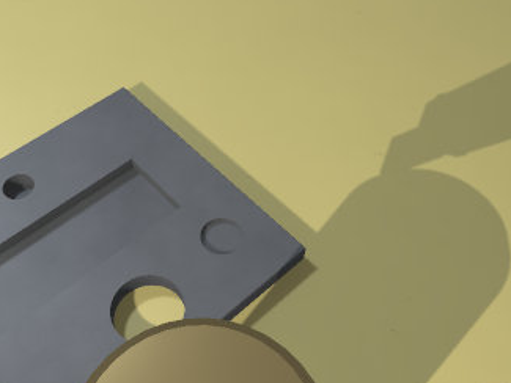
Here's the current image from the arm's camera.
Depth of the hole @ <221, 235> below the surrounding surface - 0.3 centimeters
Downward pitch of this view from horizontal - 54°
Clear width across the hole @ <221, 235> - 2.3 centimeters
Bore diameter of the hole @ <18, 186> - 1.8 centimeters
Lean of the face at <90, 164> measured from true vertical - 90°
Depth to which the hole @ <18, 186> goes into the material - 0.9 centimeters
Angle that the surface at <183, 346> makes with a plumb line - 90°
